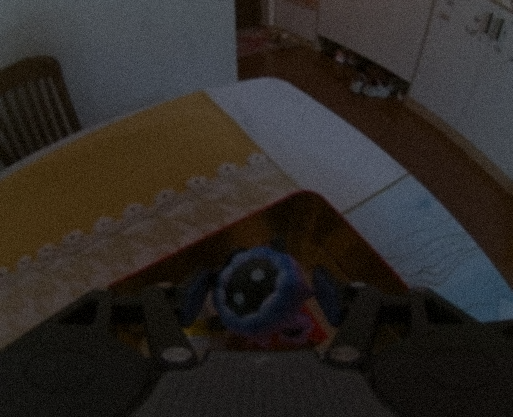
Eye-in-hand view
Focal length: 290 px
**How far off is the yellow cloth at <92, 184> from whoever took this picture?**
11.1 inches.

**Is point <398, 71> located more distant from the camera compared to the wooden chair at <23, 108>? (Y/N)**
Y.

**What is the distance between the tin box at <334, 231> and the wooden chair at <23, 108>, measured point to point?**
41.1 inches.

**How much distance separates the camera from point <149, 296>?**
3.7 inches.

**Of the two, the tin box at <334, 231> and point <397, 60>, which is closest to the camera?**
The tin box at <334, 231>.

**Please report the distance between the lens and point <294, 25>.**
89.1 inches.

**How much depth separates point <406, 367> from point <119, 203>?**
8.6 inches.

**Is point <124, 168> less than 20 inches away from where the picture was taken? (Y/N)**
Y.

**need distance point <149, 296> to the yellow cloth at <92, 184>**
9.6 inches.

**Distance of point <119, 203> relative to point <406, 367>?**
11.1 inches.

